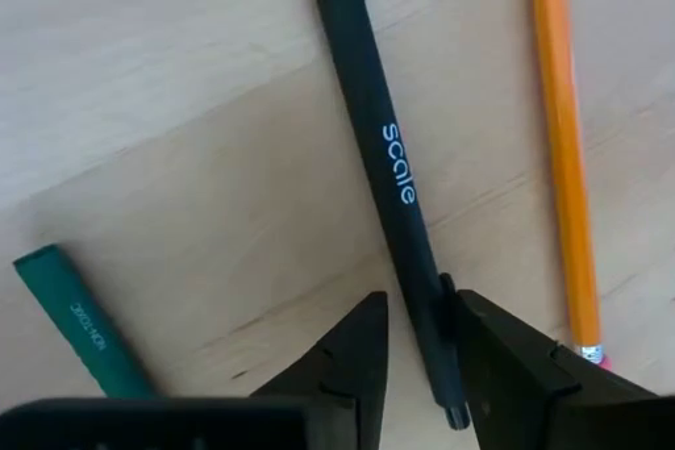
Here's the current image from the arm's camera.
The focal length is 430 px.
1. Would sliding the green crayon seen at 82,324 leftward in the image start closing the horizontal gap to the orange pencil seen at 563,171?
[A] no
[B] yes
[A] no
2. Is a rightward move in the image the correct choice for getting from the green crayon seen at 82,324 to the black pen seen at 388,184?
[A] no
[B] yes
[B] yes
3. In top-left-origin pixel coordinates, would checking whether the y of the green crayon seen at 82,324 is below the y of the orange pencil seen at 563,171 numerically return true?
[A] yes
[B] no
[B] no
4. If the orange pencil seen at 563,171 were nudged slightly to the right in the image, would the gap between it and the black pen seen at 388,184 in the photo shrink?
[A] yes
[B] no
[B] no
